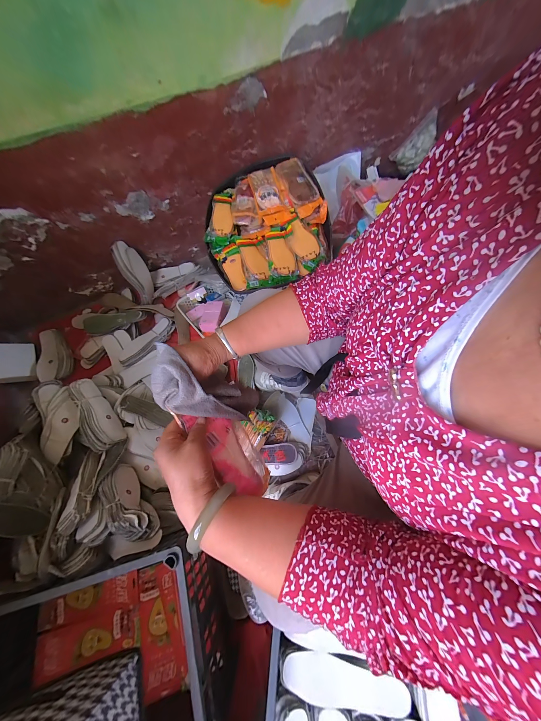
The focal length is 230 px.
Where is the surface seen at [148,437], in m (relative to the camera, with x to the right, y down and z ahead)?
(-0.386, 0.243, 0.721)

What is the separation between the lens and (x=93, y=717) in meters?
0.311

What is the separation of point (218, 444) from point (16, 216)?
0.956 metres

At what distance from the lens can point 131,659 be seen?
399mm

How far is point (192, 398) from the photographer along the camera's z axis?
30.5 cm

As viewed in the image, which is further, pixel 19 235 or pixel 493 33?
pixel 493 33

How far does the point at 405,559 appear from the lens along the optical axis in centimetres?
20.3

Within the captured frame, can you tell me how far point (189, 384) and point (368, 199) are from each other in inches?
28.62

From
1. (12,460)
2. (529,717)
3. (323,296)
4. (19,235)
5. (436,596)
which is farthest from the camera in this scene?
(19,235)

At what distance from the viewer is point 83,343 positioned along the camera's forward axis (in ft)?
3.030

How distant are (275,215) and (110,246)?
25.13 inches

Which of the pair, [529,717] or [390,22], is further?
[390,22]

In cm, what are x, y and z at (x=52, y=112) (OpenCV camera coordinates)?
(-57.2, -65.3, 59.7)

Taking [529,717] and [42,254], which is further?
[42,254]

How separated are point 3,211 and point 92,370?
0.535 metres

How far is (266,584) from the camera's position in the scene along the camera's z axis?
0.225 metres

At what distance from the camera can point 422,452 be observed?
0.603 ft

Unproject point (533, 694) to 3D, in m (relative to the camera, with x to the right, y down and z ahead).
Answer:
(0.141, 0.179, 0.122)

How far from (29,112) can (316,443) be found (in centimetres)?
120.2

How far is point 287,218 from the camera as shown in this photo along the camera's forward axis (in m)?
0.667

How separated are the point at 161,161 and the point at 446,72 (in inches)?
44.20

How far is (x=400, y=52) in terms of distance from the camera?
750mm

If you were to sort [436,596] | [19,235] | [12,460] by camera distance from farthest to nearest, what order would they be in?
[19,235]
[12,460]
[436,596]
